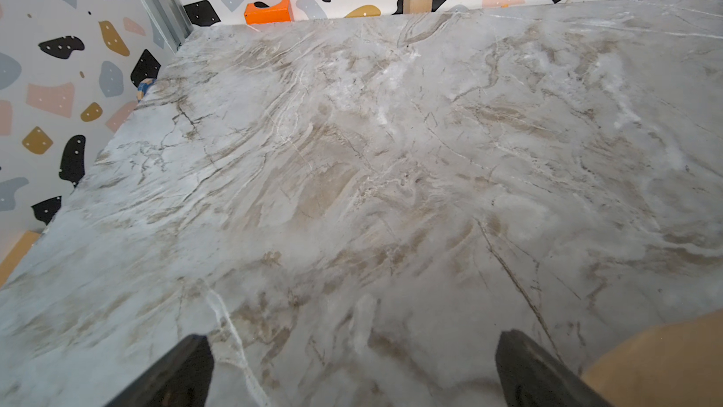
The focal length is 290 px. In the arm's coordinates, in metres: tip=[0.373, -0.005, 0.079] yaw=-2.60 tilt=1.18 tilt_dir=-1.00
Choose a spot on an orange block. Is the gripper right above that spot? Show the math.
Orange block: pixel (267, 12)
Where the gripper would land: (366, 384)
Gap right in the image ≈ -0.118 m
Gap up in the image ≈ 0.385 m
Image right, in the arm's axes = (cos(yaw), sin(yaw)) = (cos(-2.60), sin(-2.60)) = (-0.857, -0.516)
Image up, in the arm's axes = (-sin(yaw), cos(yaw)) = (0.516, -0.857)
Move = gap right · image right + gap up · image up = -0.118 · (-0.857, -0.516) + 0.385 · (0.516, -0.857) = (0.300, -0.269) m
Target = tip + move = (0.373, -0.005) + (0.300, -0.269) = (0.673, -0.274) m
Length of the move = √(0.300² + (-0.269)²) = 0.403 m
Lined up (within 0.02 m)? 0.403 ≥ 0.02, so no
